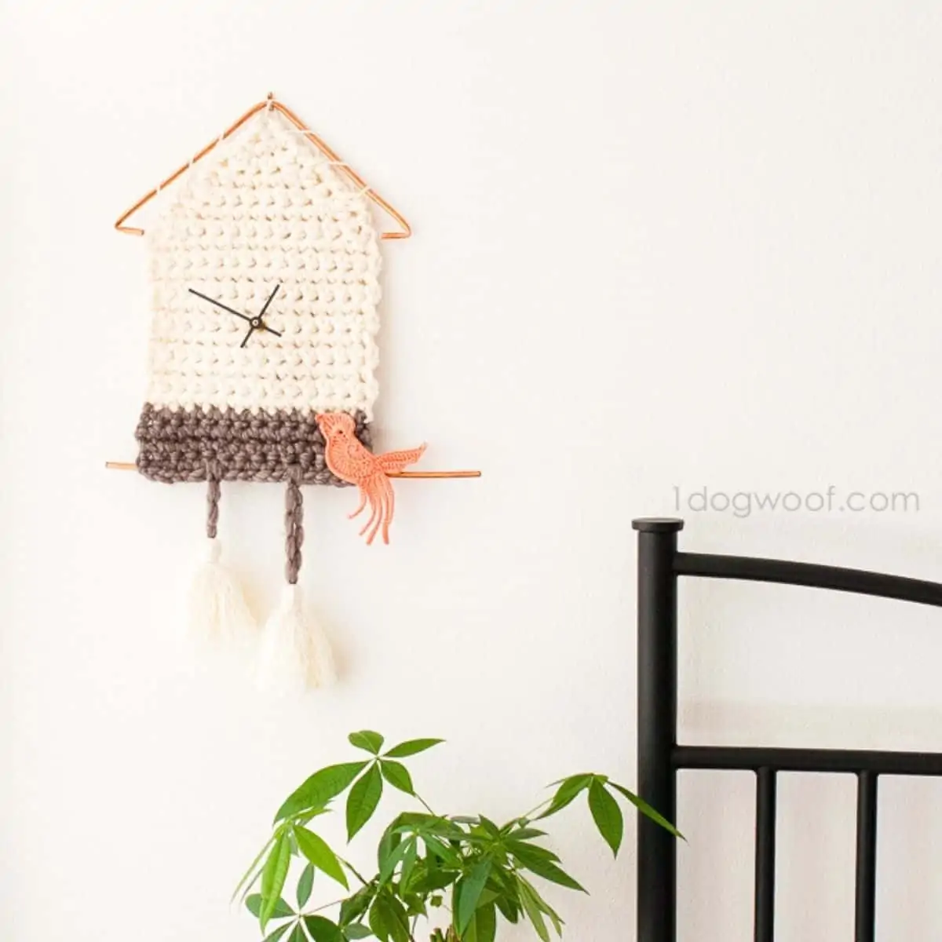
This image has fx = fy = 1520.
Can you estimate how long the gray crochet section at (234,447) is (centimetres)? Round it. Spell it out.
twenty centimetres
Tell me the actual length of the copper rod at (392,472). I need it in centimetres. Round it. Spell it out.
thirty-two centimetres
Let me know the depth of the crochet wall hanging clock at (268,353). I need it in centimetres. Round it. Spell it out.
one hundred thirty-one centimetres
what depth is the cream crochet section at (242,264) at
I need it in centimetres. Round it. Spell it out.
one hundred thirty-two centimetres
